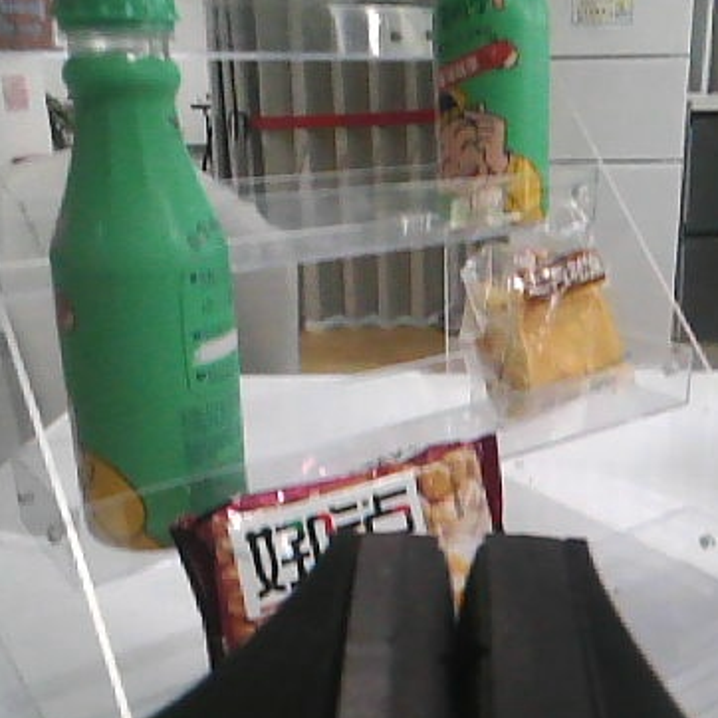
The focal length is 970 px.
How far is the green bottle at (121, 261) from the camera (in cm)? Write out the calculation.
Actual span: about 6.2 cm
Endpoints: (51, 270), (227, 249)
Span in pixels = sqrt((227 - 51)^2 + (270 - 249)^2) = 177 px
Distance from the camera = focal length * actual span / span in pixels = 970 * 6.2 / 177 = 34.0 cm
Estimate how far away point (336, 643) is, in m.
0.09
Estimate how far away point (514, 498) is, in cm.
67.0
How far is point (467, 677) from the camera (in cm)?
9.0
